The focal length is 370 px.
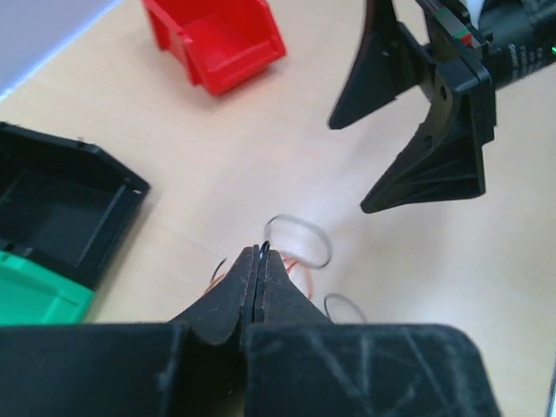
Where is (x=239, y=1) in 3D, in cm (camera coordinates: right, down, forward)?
(-5.1, -27.6, 49.9)

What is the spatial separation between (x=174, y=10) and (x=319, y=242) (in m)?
0.399

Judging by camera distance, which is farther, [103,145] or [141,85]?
[141,85]

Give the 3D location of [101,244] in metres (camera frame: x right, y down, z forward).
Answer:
(-0.168, 0.034, 0.352)

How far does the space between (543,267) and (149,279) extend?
401mm

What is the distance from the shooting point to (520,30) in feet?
0.665

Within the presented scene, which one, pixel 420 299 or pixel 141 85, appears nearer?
pixel 420 299

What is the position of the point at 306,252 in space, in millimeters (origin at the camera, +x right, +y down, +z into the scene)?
(30, 46, 388)

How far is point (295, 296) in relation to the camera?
9.3 cm

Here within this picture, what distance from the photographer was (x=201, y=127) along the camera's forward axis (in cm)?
47.1

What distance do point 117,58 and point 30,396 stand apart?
59.3 cm

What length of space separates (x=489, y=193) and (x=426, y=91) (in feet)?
0.651

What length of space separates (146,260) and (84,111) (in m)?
0.238

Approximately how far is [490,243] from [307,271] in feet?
0.645

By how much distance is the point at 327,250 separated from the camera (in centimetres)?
38.9

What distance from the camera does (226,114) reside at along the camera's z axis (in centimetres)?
48.1

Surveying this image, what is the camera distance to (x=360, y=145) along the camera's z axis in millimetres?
455

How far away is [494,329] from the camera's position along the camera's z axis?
348 millimetres

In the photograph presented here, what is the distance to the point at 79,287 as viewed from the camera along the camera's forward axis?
331mm

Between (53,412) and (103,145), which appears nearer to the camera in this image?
(53,412)

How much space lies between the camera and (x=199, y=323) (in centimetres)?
7.5

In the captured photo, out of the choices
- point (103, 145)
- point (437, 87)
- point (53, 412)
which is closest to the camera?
point (53, 412)

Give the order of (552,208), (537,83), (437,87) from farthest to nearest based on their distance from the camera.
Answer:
(537,83), (552,208), (437,87)
